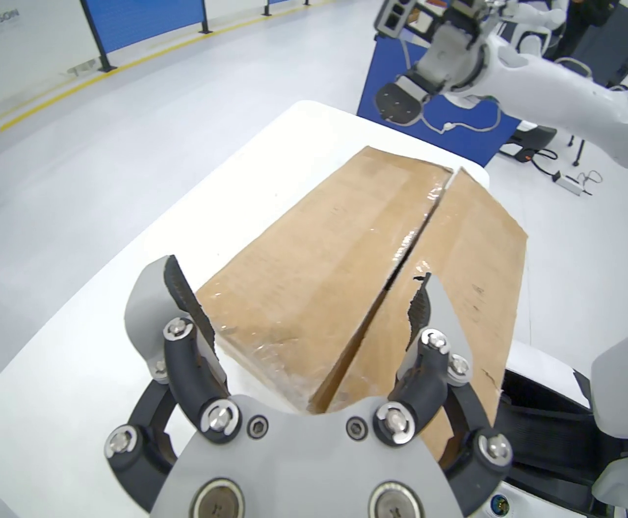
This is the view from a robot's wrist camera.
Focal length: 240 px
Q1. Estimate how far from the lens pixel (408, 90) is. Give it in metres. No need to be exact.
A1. around 0.27 metres

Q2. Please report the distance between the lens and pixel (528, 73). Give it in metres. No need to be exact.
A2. around 0.28 metres

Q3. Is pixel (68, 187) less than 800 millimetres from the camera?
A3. no

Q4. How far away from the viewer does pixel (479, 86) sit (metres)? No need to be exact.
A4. around 0.31 metres

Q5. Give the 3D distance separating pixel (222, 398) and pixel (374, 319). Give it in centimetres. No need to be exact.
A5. around 14 centimetres

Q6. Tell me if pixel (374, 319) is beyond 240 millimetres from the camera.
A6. no

